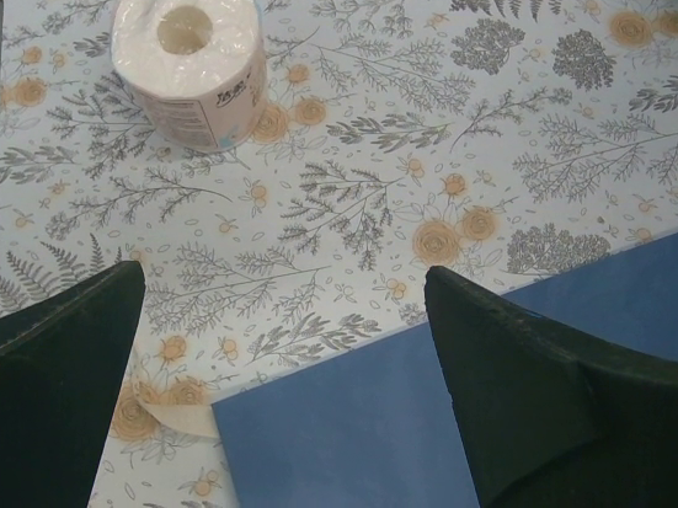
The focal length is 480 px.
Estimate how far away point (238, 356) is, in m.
0.39
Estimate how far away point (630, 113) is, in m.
0.43
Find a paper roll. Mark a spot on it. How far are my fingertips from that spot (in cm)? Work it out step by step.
Where the fingertips would meet: at (282, 275), depth ≈ 14.9 cm
Paper roll: at (186, 39), depth ≈ 34.4 cm
Ahead = object depth - fingertip depth = 34.4 - 14.9 = 19.5 cm
Right of the fingertips ≈ -7.1 cm
Down from the fingertips ≈ -14.5 cm
Distance = √(ahead² + right² + down²) = √(19.5² + (-7.1)² + (-14.5)²) = 25.3 cm
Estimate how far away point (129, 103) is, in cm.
44.0
